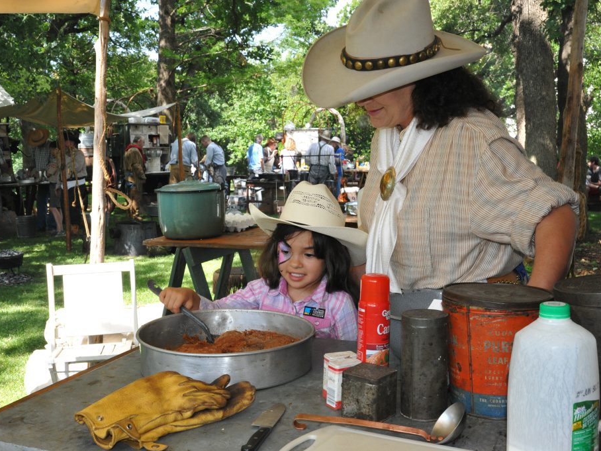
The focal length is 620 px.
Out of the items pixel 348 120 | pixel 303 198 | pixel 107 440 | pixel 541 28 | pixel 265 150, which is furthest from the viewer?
pixel 348 120

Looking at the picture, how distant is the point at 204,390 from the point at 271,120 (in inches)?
1125

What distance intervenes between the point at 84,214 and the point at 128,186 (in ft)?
15.9

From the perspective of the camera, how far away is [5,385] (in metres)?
4.32

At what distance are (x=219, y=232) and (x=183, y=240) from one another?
0.99 feet

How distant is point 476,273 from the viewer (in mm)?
2049

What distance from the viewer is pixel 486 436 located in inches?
50.1

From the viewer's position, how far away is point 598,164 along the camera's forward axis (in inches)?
685

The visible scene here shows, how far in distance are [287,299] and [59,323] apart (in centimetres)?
211

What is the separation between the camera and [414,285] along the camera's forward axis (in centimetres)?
211

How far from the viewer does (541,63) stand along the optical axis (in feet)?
29.5

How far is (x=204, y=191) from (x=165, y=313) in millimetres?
1053

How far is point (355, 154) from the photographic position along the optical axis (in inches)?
1053

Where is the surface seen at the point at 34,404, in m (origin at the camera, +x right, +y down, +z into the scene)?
(-0.63, 0.43, 1.46)

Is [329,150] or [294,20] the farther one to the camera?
[294,20]

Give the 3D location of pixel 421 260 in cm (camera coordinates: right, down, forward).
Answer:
(40, 12, 206)

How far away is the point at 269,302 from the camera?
8.70ft

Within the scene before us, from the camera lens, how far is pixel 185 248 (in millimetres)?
4461

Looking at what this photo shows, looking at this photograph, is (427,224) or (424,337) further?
(427,224)

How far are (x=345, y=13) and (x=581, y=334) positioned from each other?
3870 cm

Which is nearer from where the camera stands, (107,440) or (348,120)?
(107,440)

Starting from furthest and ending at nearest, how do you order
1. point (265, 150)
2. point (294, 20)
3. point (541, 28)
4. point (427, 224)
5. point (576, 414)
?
1. point (265, 150)
2. point (294, 20)
3. point (541, 28)
4. point (427, 224)
5. point (576, 414)

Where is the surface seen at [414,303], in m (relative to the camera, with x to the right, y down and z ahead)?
(0.38, 0.26, 2.08)
